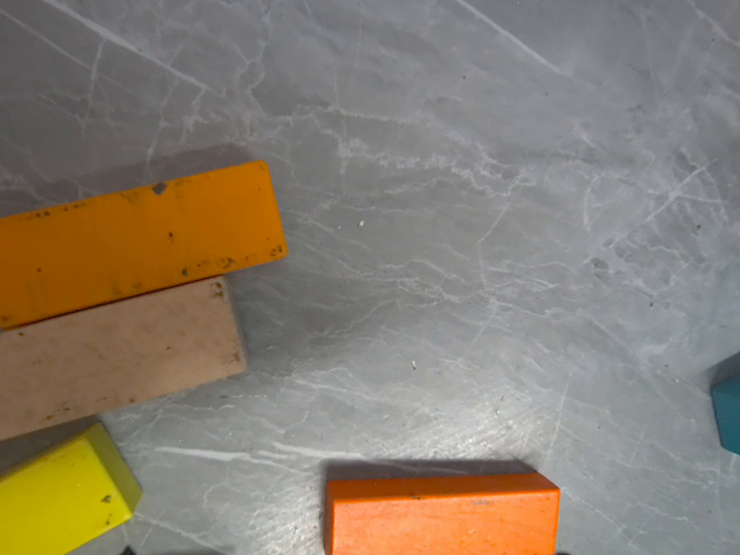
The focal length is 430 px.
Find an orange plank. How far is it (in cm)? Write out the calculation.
Location: (400, 525)
Edges: (325, 529), (557, 520)
Size in the image = sqrt((557 - 325)**2 + (529 - 520)**2) = 232 px
Actual size ~ 8.8 cm
Depth = focal length * actual size / size in the image = 430 * 8.8 / 232 = 16.3 cm
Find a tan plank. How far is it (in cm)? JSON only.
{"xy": [91, 361], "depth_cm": 13.0}
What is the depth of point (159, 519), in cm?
15.3
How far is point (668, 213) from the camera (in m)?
0.171
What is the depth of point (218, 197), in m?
0.128
